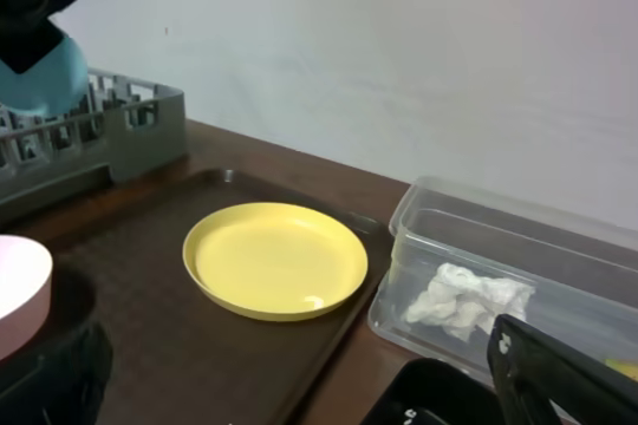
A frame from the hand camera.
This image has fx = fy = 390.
[request] Straight-line distance, gripper fingertips to the dark brown tray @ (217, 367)? A rough figure will do. Tell me briefly.
[reply] Looks like 21 cm.
[request] In the direction the gripper is pointing, how far off is the yellow plate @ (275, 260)? A rough figure will do. Tell me briefly.
[reply] Close to 27 cm.
[request] Which way is the yellow plate from the gripper, left or right? Tell me briefly.
[reply] Going by the photo, left.
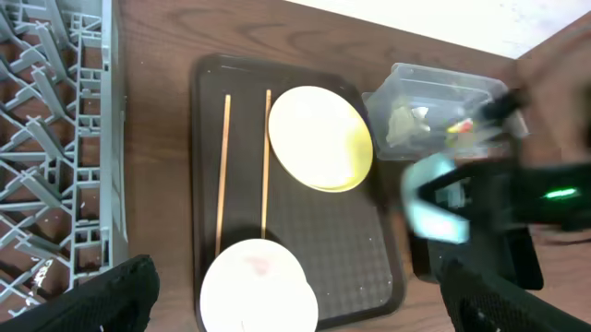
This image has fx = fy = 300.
[request] Straight-line distance, gripper fingertips to the yellow plate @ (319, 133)? A rough figure will do. Tell me briefly.
[reply] Looks like 41 cm.
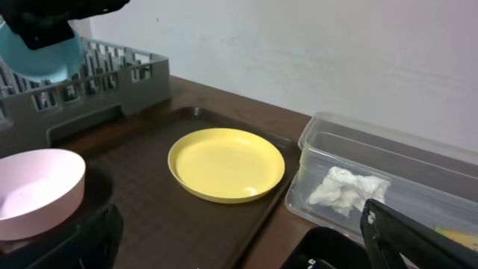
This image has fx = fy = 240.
[request] Straight-line distance, gripper fingertips to the blue bowl @ (52, 63)? A rough figure will do. Tell me briefly.
[reply] Looks like 43 cm.
